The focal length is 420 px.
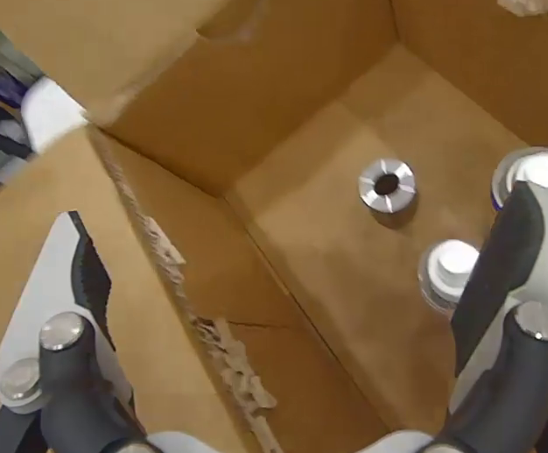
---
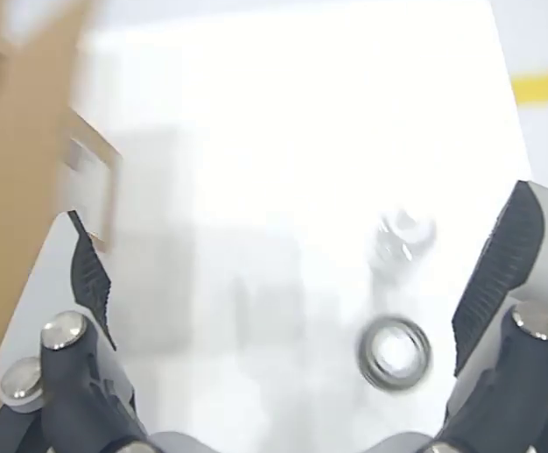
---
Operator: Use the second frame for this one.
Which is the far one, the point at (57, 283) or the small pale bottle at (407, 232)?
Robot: The small pale bottle at (407, 232).
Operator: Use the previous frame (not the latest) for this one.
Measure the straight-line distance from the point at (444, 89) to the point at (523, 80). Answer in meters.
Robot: 0.103 metres.
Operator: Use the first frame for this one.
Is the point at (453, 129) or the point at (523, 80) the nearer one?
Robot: The point at (523, 80).
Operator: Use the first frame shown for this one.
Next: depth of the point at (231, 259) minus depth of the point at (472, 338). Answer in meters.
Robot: 0.217 metres.
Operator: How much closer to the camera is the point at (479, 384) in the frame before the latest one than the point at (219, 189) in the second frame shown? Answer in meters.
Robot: 0.329 metres.
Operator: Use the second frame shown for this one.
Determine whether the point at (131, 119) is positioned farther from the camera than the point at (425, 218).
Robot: Yes.
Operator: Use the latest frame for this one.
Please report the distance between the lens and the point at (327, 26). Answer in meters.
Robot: 0.429 metres.
